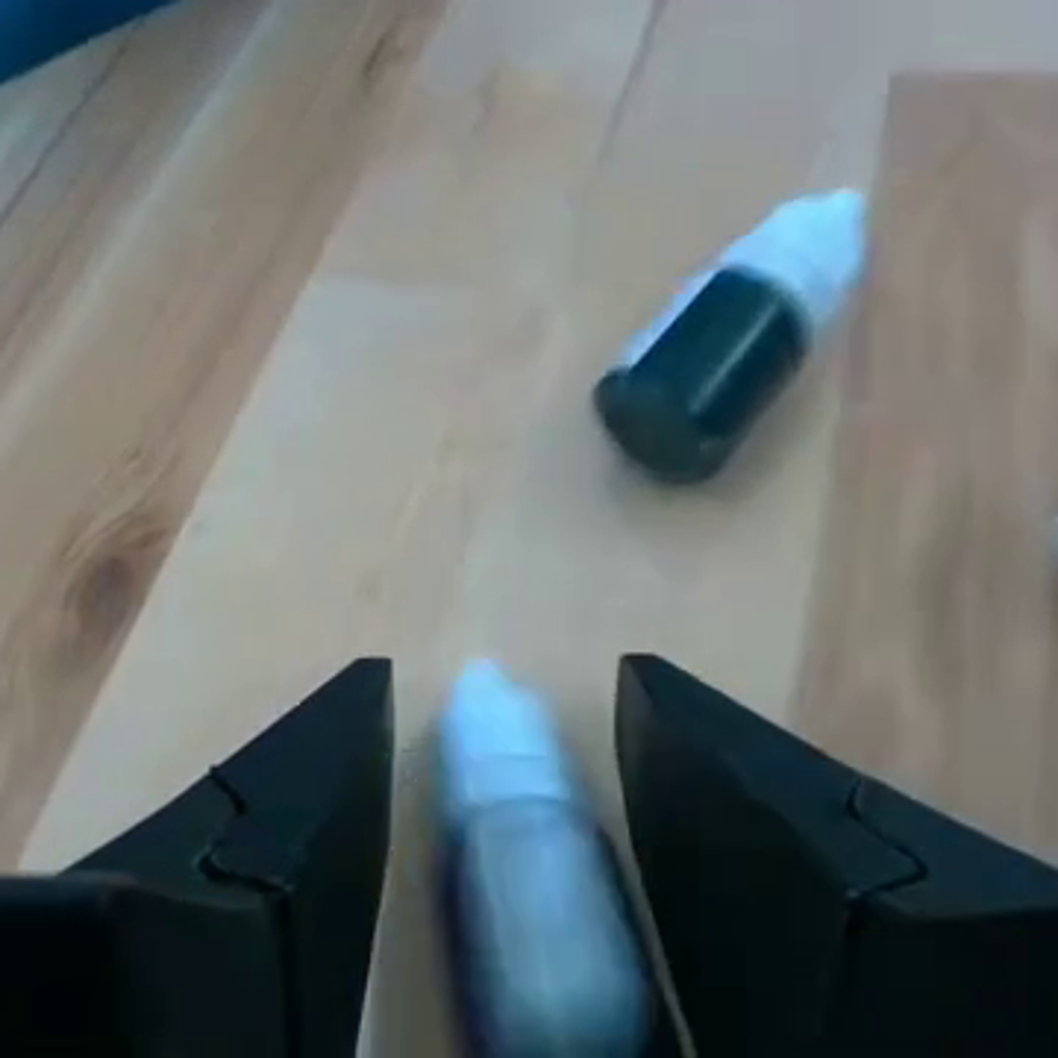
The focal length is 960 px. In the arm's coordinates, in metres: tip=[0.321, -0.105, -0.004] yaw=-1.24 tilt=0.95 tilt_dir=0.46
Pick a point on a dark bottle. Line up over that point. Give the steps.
Dark bottle: pixel (727, 333)
Where the gripper would land: (515, 718)
Offset right in the picture ≈ 0.031 m
Offset up in the picture ≈ 0.043 m
Picture right, in the arm's axes = (cos(yaw), sin(yaw)) = (cos(-1.24), sin(-1.24)) = (0.325, -0.946)
Picture up, in the arm's axes = (-sin(yaw), cos(yaw)) = (0.946, 0.325)
Move = offset right × picture right + offset up × picture up = 0.031 × (0.325, -0.946) + 0.043 × (0.946, 0.325) = (0.051, -0.015) m
Target = tip + move = (0.321, -0.105) + (0.051, -0.015) = (0.372, -0.120) m
Length of the move = √(0.051² + (-0.015)²) = 0.053 m
Lined up before the move (within 0.02 m)? 0.053 ≥ 0.02, so no
